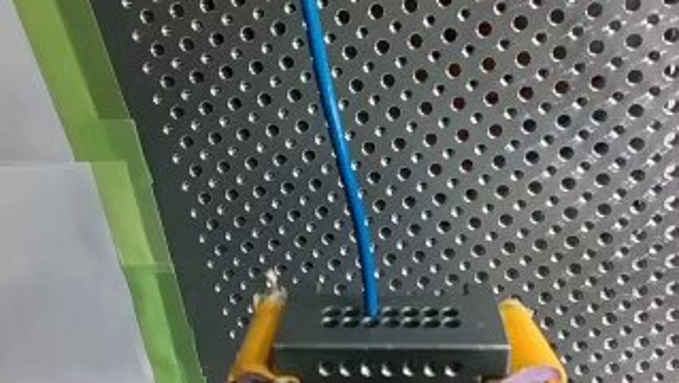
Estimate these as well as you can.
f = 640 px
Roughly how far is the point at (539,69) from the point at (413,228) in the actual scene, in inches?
Approx. 5.1in.

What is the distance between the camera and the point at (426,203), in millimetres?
Approx. 416mm.

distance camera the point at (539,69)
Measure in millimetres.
Approx. 372mm.

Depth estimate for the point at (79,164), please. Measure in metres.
Approx. 0.460m.

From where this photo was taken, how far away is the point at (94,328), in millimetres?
Approx. 519mm.

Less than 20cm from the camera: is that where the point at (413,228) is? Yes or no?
No.

